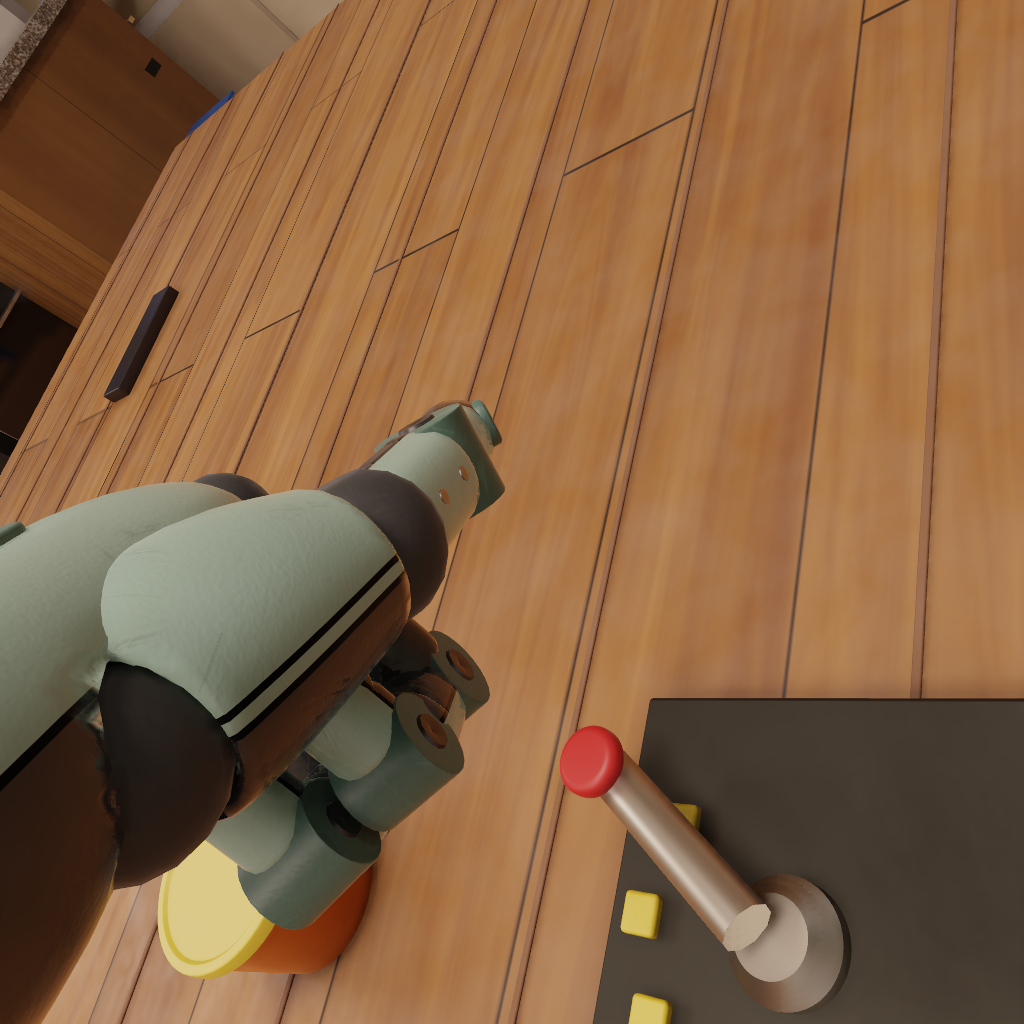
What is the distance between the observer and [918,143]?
48.3 centimetres

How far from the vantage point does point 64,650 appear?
71mm

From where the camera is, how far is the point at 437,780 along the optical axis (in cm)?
11.1

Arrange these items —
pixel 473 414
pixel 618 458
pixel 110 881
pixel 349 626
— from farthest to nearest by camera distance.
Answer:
pixel 618 458 → pixel 473 414 → pixel 349 626 → pixel 110 881

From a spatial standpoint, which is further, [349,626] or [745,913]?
[745,913]

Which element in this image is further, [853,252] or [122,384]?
[122,384]

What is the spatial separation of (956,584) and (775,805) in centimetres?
11.0

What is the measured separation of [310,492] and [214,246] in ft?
4.427

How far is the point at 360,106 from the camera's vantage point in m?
1.171

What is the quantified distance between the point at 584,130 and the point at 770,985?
628 millimetres

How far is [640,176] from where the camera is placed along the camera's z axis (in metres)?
0.650

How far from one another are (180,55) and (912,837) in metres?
4.925

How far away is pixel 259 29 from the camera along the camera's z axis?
4123mm

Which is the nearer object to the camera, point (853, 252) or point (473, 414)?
point (473, 414)

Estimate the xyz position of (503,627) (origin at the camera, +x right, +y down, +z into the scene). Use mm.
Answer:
(-5, 65, 526)

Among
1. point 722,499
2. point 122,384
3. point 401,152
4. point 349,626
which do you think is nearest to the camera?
point 349,626

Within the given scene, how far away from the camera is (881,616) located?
374 millimetres

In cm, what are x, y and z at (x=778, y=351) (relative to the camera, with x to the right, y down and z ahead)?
(13.7, -8.3, 48.1)

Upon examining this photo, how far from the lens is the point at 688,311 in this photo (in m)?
0.545

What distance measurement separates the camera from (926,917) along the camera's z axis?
0.301 metres

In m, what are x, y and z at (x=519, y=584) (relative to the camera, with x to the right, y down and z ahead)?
(0.004, 0.041, 0.534)

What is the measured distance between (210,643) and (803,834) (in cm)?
31.3

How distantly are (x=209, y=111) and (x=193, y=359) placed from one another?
117.19 inches
